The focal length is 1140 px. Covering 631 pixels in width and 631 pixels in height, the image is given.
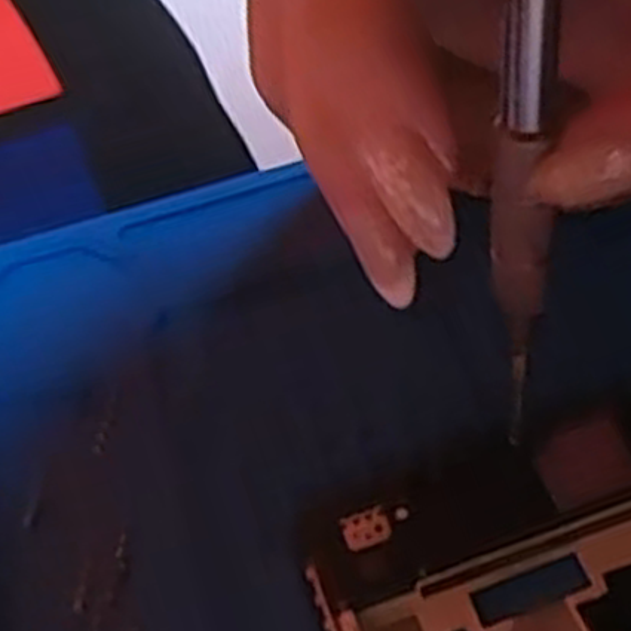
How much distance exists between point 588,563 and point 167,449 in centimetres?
8.2

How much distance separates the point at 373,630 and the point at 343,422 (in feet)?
0.139

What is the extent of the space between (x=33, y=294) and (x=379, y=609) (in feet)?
0.359

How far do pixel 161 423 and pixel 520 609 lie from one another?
79 millimetres

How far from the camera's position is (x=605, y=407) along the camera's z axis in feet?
0.677

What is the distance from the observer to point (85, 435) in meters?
0.225

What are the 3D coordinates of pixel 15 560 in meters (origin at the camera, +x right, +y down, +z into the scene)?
(-0.053, 0.044, 0.209)

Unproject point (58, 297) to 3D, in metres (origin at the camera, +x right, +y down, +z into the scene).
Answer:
(-0.056, -0.004, 0.252)

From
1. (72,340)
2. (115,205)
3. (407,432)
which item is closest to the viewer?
(407,432)

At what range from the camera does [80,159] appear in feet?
0.919

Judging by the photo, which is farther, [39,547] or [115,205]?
[115,205]

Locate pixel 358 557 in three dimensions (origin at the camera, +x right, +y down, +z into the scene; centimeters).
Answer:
(0.7, 4.1, 19.5)

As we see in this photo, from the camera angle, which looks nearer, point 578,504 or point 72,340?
point 578,504

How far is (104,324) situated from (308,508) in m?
0.065

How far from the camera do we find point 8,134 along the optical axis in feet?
0.969

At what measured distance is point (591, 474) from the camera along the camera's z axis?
199mm

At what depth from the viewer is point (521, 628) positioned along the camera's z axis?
7.37 inches

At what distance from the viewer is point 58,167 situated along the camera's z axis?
28.0 centimetres

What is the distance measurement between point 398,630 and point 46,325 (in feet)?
0.339

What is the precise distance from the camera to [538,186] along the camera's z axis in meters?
0.162

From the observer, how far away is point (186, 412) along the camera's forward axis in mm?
227

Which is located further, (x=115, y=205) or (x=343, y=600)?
(x=115, y=205)

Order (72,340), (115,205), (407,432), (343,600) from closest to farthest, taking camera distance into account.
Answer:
(343,600) → (407,432) → (72,340) → (115,205)
